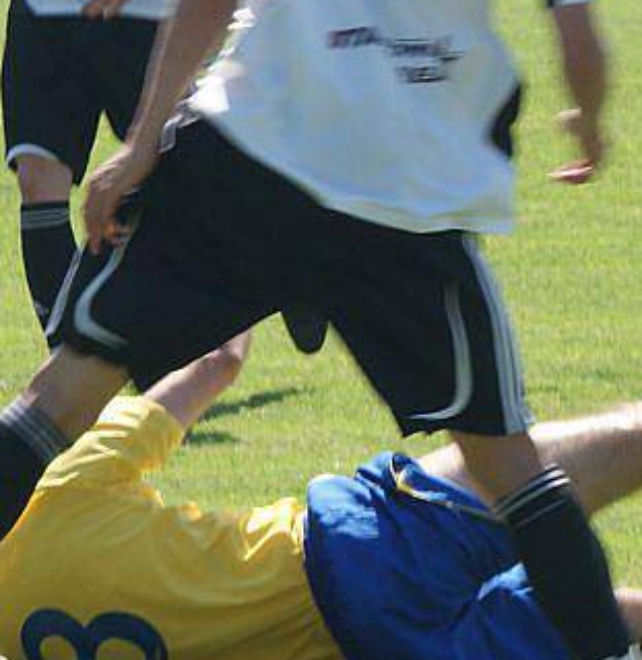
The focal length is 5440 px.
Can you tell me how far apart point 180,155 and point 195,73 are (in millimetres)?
232

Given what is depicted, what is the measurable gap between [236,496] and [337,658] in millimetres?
3051

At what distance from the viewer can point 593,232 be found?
22339mm

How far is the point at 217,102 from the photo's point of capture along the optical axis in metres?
9.17

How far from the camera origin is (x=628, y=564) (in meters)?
12.2

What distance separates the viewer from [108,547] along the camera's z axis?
1004 centimetres

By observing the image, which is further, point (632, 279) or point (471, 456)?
point (632, 279)

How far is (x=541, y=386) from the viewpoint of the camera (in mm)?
16307

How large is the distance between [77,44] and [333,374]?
2428 mm

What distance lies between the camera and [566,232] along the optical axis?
22.4 m

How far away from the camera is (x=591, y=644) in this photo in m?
9.24

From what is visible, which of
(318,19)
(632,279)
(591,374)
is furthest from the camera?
(632,279)

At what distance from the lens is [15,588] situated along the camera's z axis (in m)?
10.2

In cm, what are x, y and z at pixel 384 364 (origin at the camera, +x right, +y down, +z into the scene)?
(11, 6, 923)

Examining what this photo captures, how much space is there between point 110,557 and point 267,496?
11.1 ft

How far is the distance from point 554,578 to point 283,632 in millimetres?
1237

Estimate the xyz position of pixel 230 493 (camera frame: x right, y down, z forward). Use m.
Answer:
(-0.22, 0.41, 13.49)

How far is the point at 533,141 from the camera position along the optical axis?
27.7 metres

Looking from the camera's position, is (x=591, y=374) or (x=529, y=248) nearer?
(x=591, y=374)

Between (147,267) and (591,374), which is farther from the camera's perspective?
(591,374)

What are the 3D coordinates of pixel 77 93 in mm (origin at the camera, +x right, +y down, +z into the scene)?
(-663, -644, 14819)

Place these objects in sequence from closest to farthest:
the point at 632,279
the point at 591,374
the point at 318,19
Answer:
the point at 318,19 → the point at 591,374 → the point at 632,279

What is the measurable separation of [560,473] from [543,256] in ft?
39.0
